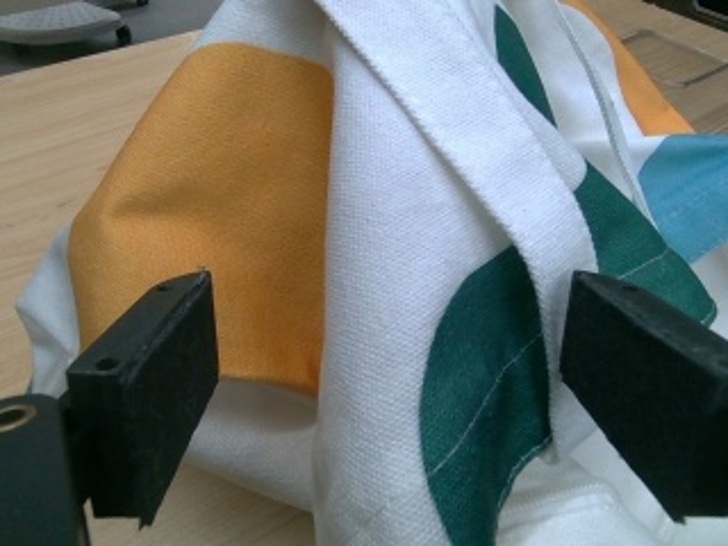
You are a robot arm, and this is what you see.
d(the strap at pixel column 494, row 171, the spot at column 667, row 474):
61 millimeters
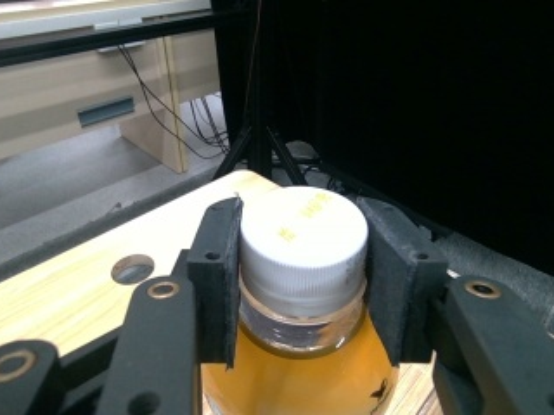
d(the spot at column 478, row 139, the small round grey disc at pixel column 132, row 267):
1095 millimeters
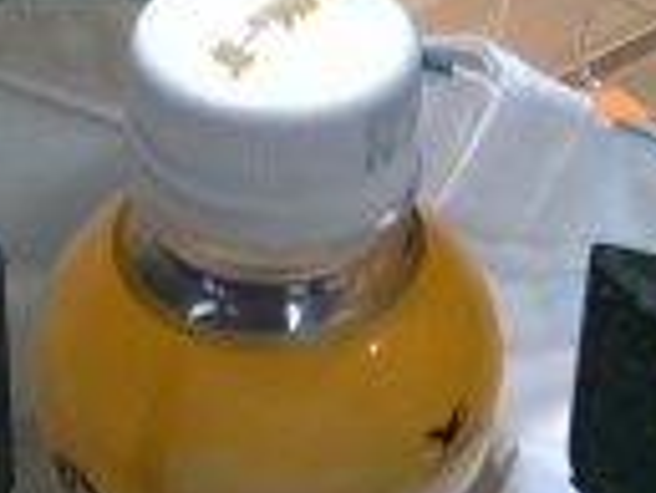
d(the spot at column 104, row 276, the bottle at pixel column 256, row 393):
23 millimeters
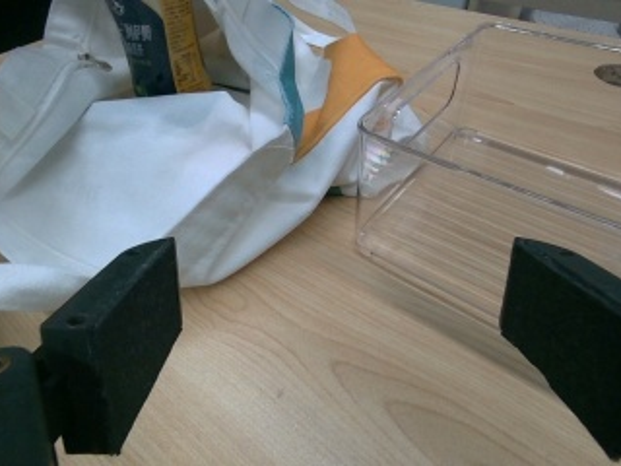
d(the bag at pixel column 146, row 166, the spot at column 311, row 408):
173 millimeters
